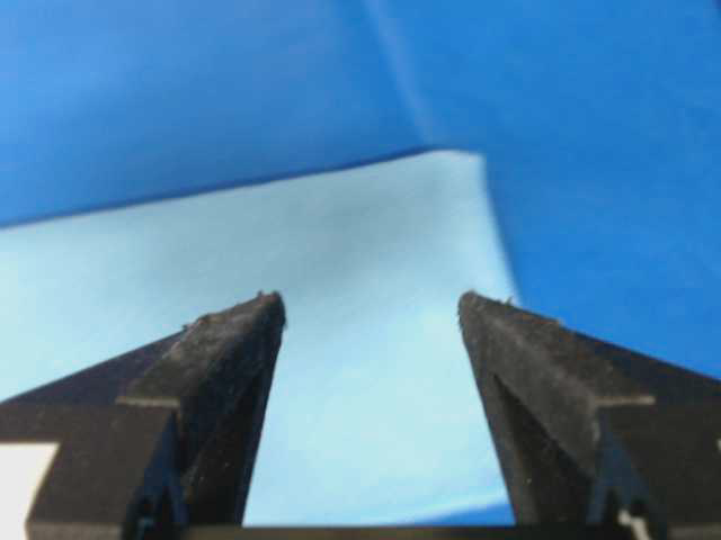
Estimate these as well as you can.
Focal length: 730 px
Operator: The surface at <169, 125> is how far from the camera, in mm?
Robot: 315 millimetres
Operator: Give the depth of the towel at <373, 225> relative to the camera. [mm]
Robot: 305 millimetres
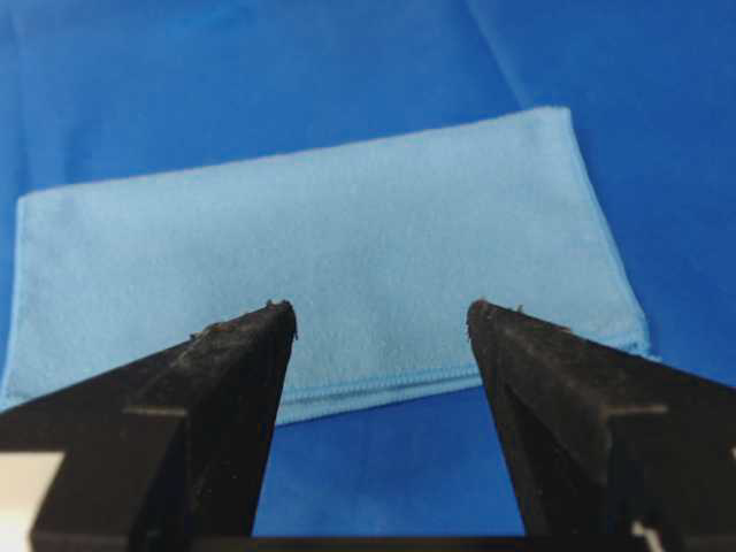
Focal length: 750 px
Operator: The towel at <334, 242> is how far from the camera, in mm?
Robot: 370 millimetres
Operator: Give the depth of the surface at <667, 306> relative to the camera. [mm]
Robot: 352 millimetres
